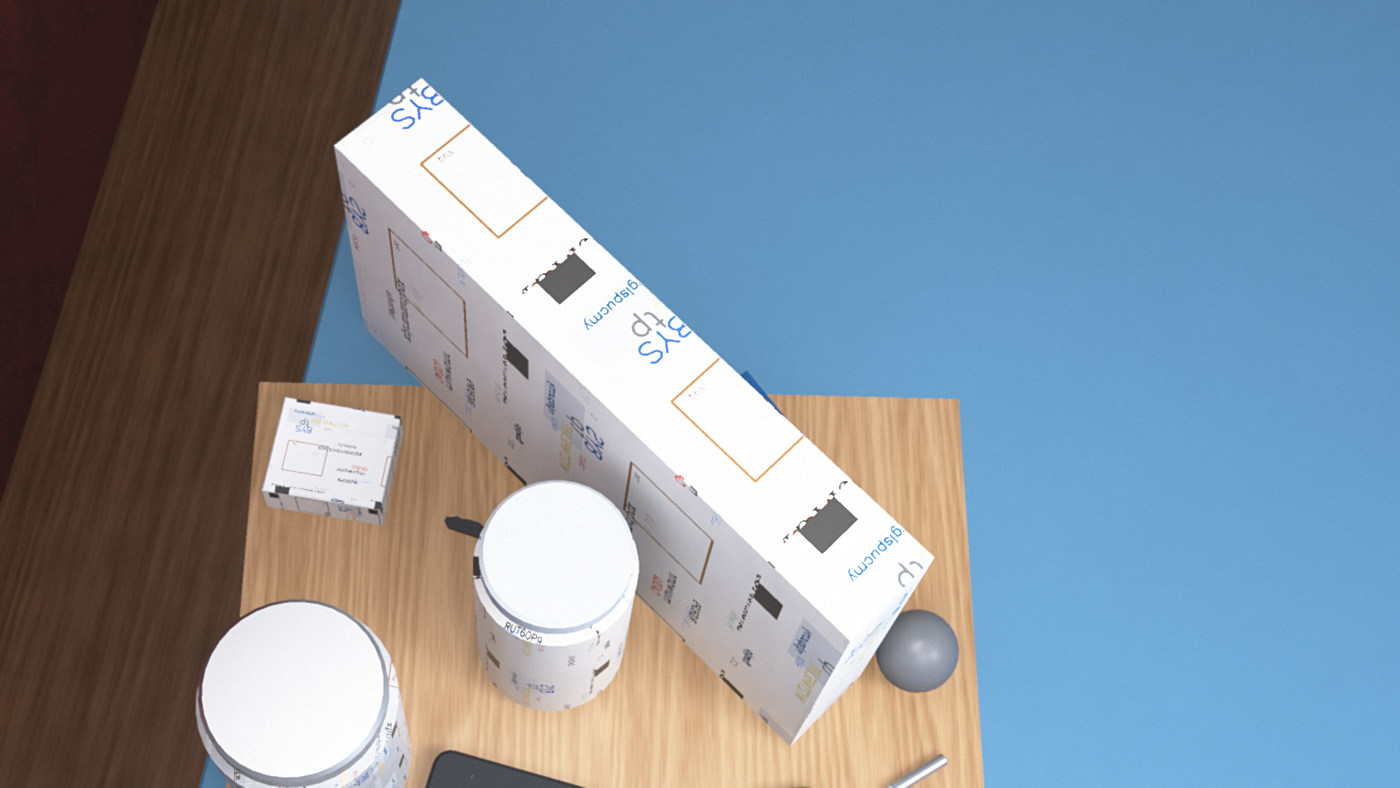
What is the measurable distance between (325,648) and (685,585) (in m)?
0.18

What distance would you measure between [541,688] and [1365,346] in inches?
20.44

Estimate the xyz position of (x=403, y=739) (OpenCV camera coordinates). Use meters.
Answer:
(-0.140, 0.163, 0.933)

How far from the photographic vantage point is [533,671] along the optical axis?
938 millimetres

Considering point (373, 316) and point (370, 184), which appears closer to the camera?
point (370, 184)

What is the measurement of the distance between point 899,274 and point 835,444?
0.370ft

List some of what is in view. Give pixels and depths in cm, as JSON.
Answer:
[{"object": "jar", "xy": [302, 702], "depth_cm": 85.9}]

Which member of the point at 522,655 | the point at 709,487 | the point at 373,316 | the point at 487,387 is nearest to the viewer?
the point at 709,487

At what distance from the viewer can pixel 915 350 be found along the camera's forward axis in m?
1.11

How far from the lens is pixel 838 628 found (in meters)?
0.83

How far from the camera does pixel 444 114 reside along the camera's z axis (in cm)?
91.3

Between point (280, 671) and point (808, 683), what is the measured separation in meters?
0.24

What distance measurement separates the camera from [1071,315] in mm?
1128

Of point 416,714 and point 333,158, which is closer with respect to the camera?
point 416,714

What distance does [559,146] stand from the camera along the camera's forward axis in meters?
1.14

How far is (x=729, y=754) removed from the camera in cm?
101.3

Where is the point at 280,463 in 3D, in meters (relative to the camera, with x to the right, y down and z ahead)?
(-0.217, 0.036, 1.024)

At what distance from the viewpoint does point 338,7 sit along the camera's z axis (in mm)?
1945
